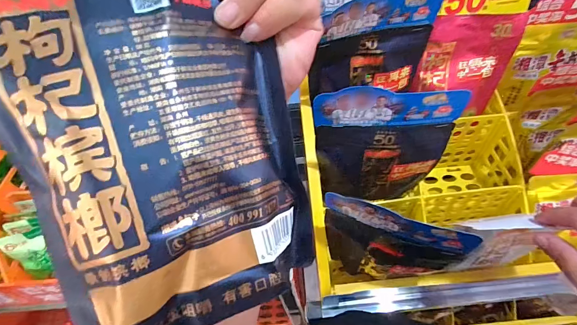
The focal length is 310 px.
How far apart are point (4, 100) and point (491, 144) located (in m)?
0.616

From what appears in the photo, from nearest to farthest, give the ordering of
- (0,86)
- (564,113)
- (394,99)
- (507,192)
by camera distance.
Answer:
(0,86) < (394,99) < (564,113) < (507,192)

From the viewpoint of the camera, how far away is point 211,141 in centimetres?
15.8

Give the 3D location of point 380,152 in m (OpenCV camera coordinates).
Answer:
(0.113, -0.012, 0.380)

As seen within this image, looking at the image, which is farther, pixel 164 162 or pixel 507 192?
pixel 507 192

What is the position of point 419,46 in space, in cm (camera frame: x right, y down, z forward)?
(17.5, -15.4, 41.0)

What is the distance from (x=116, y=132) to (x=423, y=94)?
0.279 metres

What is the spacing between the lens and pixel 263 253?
17.0cm

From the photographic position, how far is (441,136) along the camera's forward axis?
0.368m

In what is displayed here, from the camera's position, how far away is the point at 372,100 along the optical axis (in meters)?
0.320

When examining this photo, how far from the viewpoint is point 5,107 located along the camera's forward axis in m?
0.146

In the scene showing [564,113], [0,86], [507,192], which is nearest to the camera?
[0,86]

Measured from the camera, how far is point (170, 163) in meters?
0.150

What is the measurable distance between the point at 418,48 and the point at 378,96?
15.2 centimetres

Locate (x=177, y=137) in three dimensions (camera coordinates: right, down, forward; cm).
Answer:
(-5.4, -1.2, 15.2)

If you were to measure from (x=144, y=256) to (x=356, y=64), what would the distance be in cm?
35.9

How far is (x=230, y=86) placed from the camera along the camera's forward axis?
0.559 feet

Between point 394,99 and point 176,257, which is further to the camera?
point 394,99

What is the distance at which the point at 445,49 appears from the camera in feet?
1.456

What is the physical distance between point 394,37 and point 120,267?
38.5cm

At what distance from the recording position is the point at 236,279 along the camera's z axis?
0.165 m

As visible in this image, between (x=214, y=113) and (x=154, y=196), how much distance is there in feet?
0.163

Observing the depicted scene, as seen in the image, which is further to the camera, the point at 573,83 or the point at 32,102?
the point at 573,83
